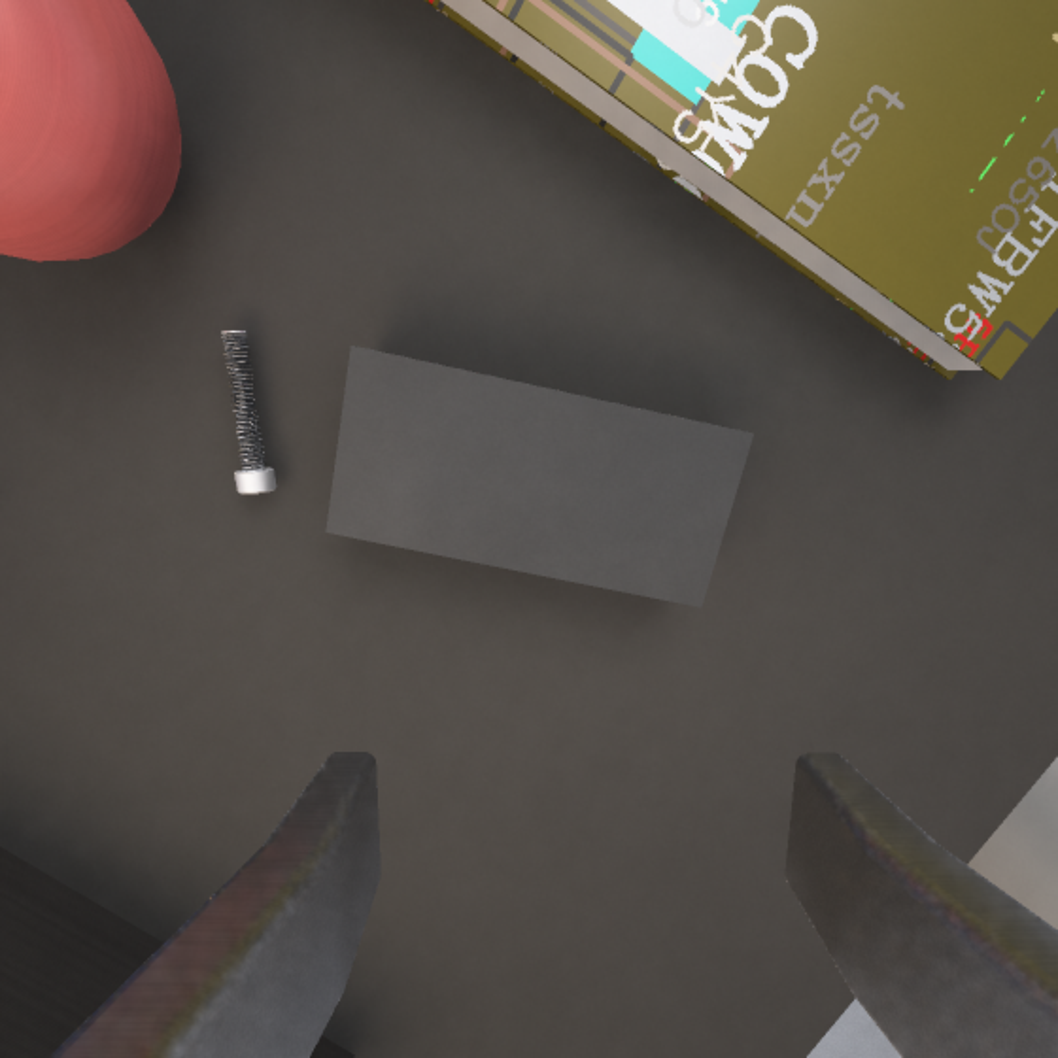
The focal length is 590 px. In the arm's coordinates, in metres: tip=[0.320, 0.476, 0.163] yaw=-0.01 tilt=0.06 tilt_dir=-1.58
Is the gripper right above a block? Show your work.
Block: at (531, 478)
Where the gripper would land: (558, 625)
Error right in the picture ≈ -0.008 m
Error up in the picture ≈ 0.045 m
Picture right, in the arm's axes = (cos(yaw), sin(yaw)) = (cos(-0.01), sin(-0.01)) = (1.000, -0.010)
Picture up, in the arm's axes = (-sin(yaw), cos(yaw)) = (0.010, 1.000)
Move = error right · picture right + error up · picture up = -0.008 · (1.000, -0.010) + 0.045 · (0.010, 1.000) = (-0.008, 0.045) m
Target = tip + move = (0.320, 0.476) + (-0.008, 0.045) = (0.312, 0.521) m
Length of the move = √((-0.008)² + 0.045²) = 0.046 m
Lined up (within 0.02 m)? 0.046 ≥ 0.02, so no
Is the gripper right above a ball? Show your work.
Ball: at (82, 129)
Where the gripper would land: (558, 625)
Error right in the picture ≈ -0.085 m
Error up in the picture ≈ 0.107 m
Picture right, in the arm's axes = (cos(yaw), sin(yaw)) = (cos(-0.01), sin(-0.01)) = (1.000, -0.010)
Picture up, in the arm's axes = (-sin(yaw), cos(yaw)) = (0.010, 1.000)
Move = error right · picture right + error up · picture up = -0.085 · (1.000, -0.010) + 0.107 · (0.010, 1.000) = (-0.084, 0.108) m
Target = tip + move = (0.320, 0.476) + (-0.084, 0.108) = (0.236, 0.584) m
Length of the move = √((-0.084)² + 0.108²) = 0.137 m
Lined up (within 0.02 m)? 0.137 ≥ 0.02, so no
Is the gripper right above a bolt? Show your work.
Bolt: at (248, 416)
Where the gripper would land: (558, 625)
Error right in the picture ≈ -0.079 m
Error up in the picture ≈ 0.057 m
Picture right, in the arm's axes = (cos(yaw), sin(yaw)) = (cos(-0.01), sin(-0.01)) = (1.000, -0.010)
Picture up, in the arm's axes = (-sin(yaw), cos(yaw)) = (0.010, 1.000)
Move = error right · picture right + error up · picture up = -0.079 · (1.000, -0.010) + 0.057 · (0.010, 1.000) = (-0.078, 0.058) m
Target = tip + move = (0.320, 0.476) + (-0.078, 0.058) = (0.242, 0.534) m
Length of the move = √((-0.078)² + 0.058²) = 0.097 m
Lined up (within 0.02 m)? 0.097 ≥ 0.02, so no
